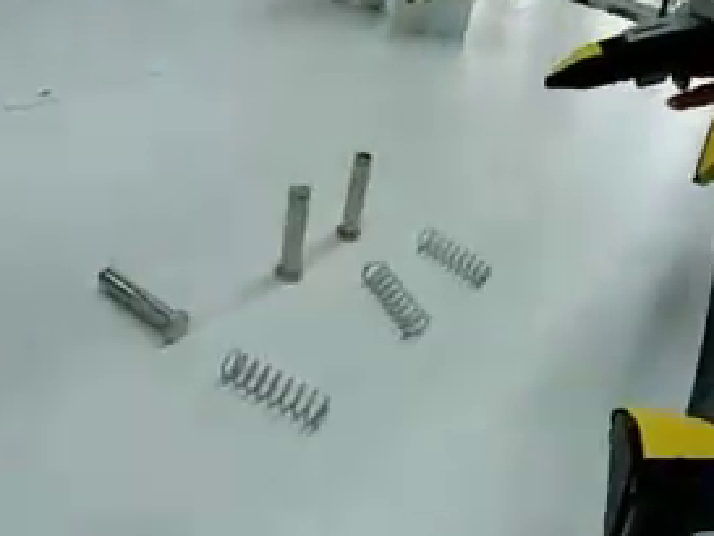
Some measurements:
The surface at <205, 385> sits 9.9 inches from the camera.
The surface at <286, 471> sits 8.8 inches from the camera.
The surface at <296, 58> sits 26.1 inches from the camera.
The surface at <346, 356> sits 11.1 inches from the camera.
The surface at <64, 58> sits 21.9 inches from the camera.
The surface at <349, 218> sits 14.1 inches from the camera.
